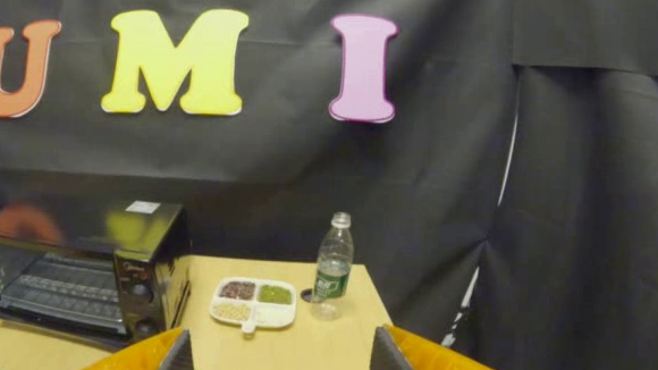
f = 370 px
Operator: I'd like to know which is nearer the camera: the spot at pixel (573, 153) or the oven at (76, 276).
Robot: oven at (76, 276)
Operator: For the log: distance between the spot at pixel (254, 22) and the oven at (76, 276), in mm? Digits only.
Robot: 743
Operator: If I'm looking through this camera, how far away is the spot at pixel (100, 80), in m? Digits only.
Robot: 0.715
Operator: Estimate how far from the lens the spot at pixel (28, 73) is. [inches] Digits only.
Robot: 25.6
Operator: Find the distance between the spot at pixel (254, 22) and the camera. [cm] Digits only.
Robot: 77.6
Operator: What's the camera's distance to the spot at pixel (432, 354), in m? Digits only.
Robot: 0.117
